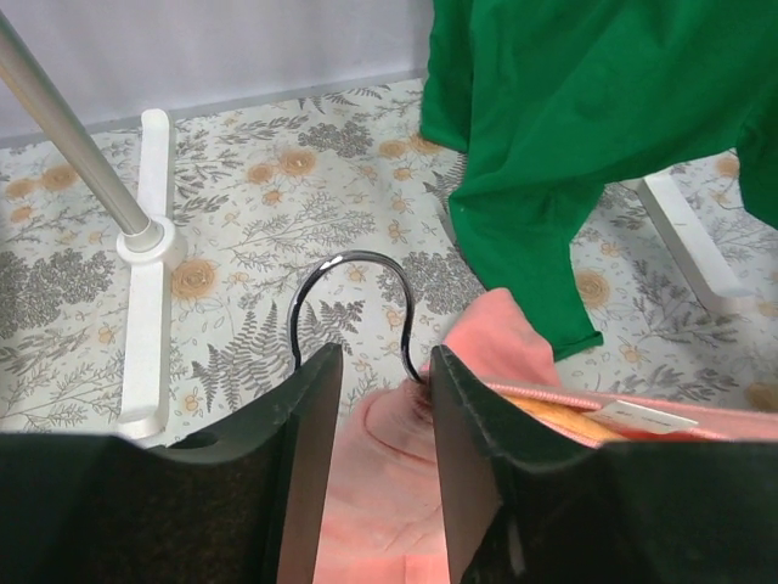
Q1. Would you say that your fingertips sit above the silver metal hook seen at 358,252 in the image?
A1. No.

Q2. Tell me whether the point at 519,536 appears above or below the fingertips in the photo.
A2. The point at 519,536 appears below the fingertips in the photo.

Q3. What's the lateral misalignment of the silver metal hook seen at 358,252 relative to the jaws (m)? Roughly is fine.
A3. Roughly 0.03 m to the left.

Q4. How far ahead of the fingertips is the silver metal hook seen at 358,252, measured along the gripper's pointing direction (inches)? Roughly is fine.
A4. About 9 in.

